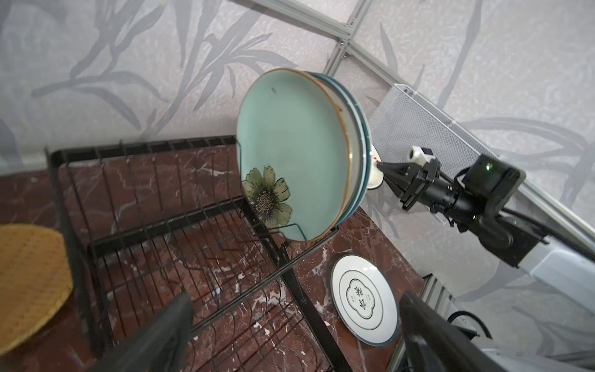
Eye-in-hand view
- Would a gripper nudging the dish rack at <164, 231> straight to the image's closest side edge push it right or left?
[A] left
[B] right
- [A] left
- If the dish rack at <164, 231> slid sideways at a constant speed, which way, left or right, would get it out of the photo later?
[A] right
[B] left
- [A] right
